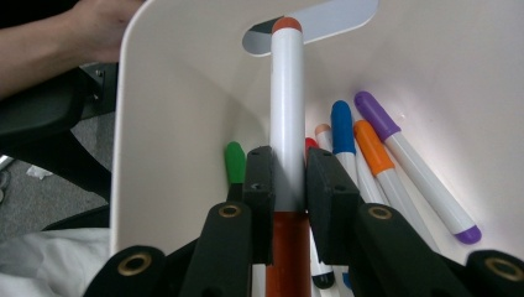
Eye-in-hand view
Putting the magenta marker at <459, 223> into the spot the magenta-capped marker at <370, 108> currently occupies means moving it which way in the image, right or left? Format: JSON
Answer: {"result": "left"}
If someone said the magenta-capped marker at <370, 108> is to the right of the magenta marker at <459, 223> in this photo, would they be wrong? Format: JSON
Answer: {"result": "yes"}
If this image loads line by line from the top down, which of the magenta-capped marker at <370, 108> or the magenta marker at <459, 223> appears on screen first? Format: JSON
Answer: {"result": "the magenta-capped marker"}
With the camera held level facing north, which way from centre lies the orange-capped marker at <381, 165>, east or west? Format: JSON
Answer: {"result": "east"}
